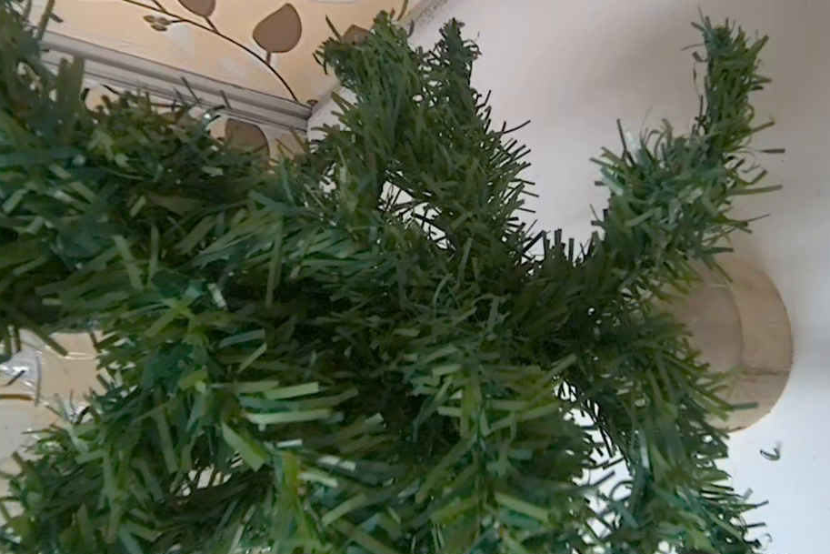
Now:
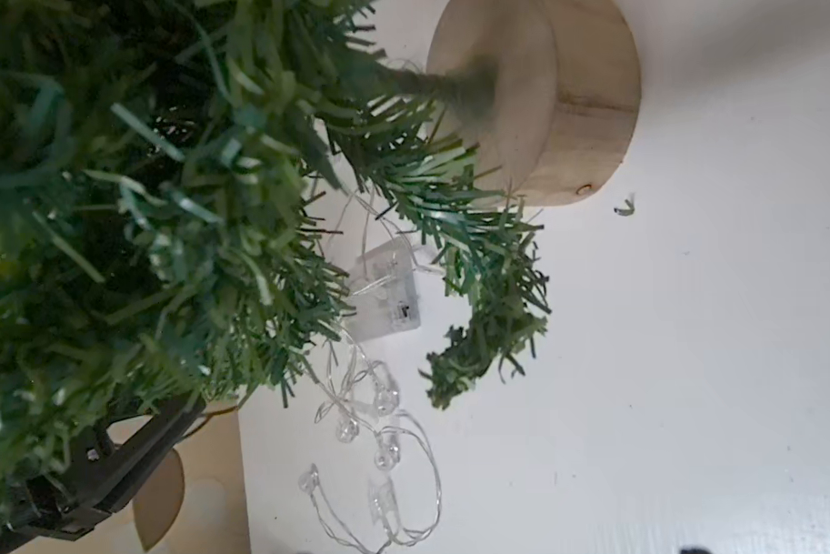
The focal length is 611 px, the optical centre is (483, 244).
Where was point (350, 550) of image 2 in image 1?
out of view
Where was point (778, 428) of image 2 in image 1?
out of view
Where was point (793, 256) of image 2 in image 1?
out of view
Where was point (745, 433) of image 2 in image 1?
out of view
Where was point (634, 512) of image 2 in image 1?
out of view
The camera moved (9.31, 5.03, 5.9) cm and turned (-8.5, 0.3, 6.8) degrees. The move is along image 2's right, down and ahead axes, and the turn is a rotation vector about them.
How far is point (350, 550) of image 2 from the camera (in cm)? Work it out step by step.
Match in image 1: out of view, so can't triangulate
Depth by eye ≈ 50.7 cm
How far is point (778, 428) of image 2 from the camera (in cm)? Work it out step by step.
Match in image 1: out of view, so can't triangulate
Depth by eye ≈ 22.1 cm
